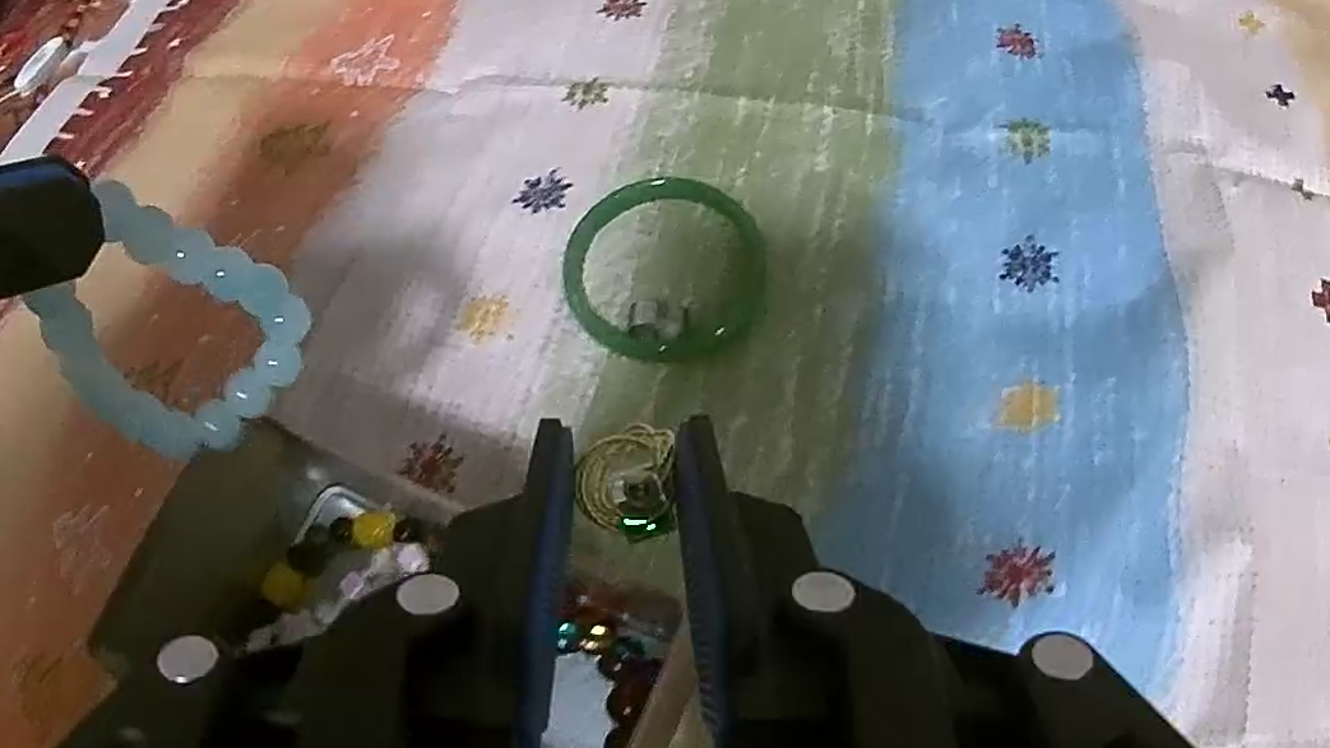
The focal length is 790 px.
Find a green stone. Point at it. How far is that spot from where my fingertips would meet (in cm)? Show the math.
Where the fingertips would meet: pixel (635, 474), depth ~ 12.9 cm
Green stone: pixel (625, 479), depth ~ 12.2 cm
Forward = object depth - fingertip depth = 12.2 - 12.9 = -0.7 cm
Right of the fingertips ~ -0.2 cm
Down from the fingertips ~ -0.1 cm
Straight-line distance = sqrt(forward**2 + right**2 + down**2) = sqrt((-0.7)**2 + (-0.2)**2 + (-0.1)**2) = 0.7 cm
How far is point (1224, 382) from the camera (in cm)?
21.4
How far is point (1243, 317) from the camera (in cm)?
22.6
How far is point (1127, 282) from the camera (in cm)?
24.6
